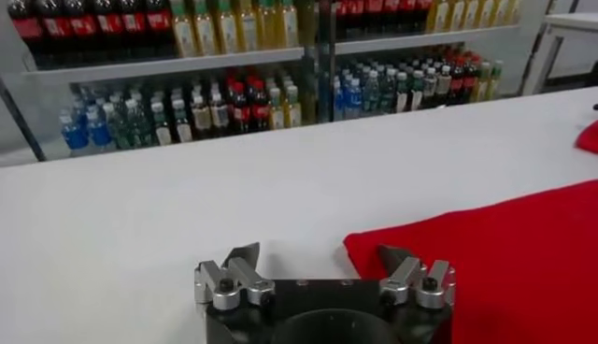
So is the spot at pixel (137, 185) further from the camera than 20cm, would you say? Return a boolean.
True
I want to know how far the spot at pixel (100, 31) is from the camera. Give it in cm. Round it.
95
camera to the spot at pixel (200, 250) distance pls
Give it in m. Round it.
0.25
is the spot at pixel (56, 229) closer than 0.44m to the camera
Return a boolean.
True
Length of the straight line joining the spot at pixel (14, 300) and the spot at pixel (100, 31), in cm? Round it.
100
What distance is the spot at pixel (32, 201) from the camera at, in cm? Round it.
30
